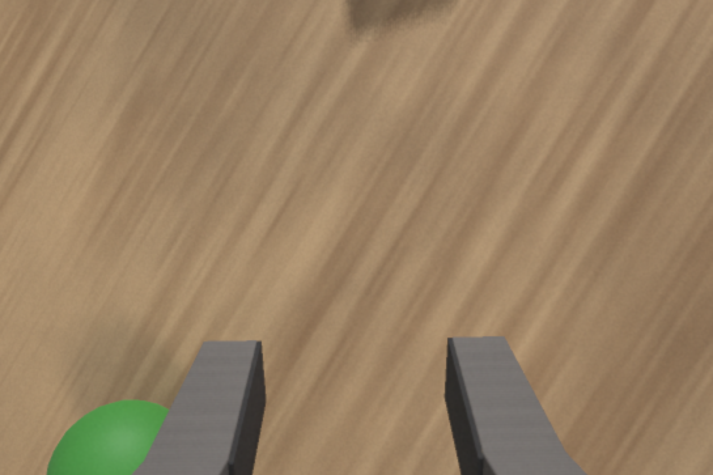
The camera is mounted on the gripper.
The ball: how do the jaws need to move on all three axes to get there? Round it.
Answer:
Looks like 0.07 metres to the left, 0.05 metres down and 0.04 metres forward.
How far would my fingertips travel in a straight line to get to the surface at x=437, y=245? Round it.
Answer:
Close to 0.09 metres.
